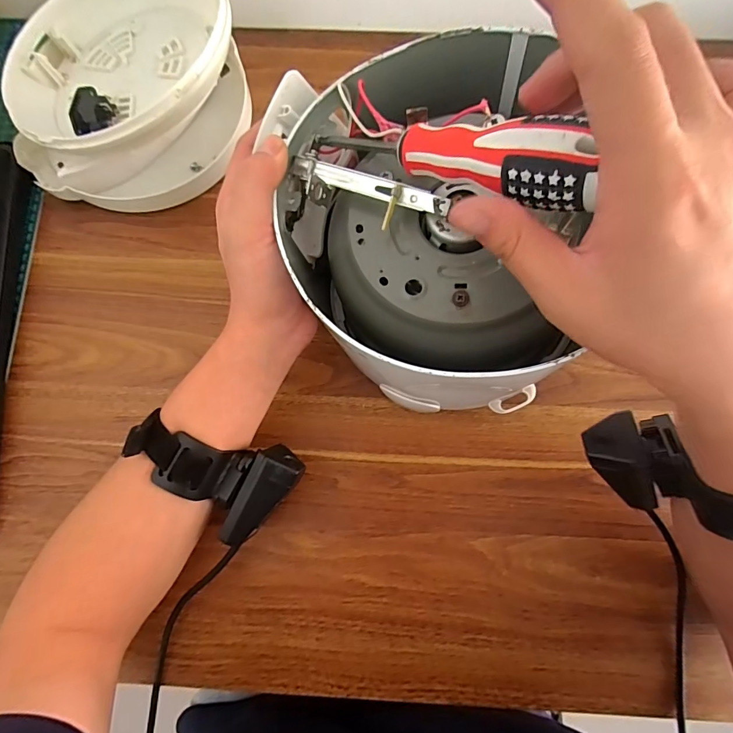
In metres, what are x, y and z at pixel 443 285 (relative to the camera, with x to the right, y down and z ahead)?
(0.044, -0.046, 0.244)

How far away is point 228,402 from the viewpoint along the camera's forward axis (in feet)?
0.890

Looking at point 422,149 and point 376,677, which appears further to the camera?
point 376,677

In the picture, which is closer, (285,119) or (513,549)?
(285,119)

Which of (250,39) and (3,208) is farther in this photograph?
(250,39)

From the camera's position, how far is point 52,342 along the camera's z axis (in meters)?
0.376

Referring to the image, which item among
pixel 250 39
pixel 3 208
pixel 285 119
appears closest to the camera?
pixel 285 119

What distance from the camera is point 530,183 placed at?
0.578 ft

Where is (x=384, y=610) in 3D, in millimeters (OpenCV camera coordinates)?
(14, 188, 327)

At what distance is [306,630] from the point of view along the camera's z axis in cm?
32.6

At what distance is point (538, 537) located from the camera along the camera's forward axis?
336 mm

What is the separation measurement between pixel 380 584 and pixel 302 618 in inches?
2.56

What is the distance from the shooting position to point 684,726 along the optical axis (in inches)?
11.96

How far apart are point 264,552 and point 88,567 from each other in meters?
0.124

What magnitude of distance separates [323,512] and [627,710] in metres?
0.267

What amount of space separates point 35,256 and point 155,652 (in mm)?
357

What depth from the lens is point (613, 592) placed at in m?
0.327

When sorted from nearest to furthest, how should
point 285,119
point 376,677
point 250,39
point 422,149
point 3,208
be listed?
point 422,149
point 285,119
point 376,677
point 3,208
point 250,39

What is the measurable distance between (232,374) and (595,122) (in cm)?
22.2

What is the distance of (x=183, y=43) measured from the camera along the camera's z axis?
1.252 feet

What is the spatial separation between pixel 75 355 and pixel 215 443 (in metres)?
0.196

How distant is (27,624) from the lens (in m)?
0.245

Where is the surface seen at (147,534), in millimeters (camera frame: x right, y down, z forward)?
(-138, 105, 267)
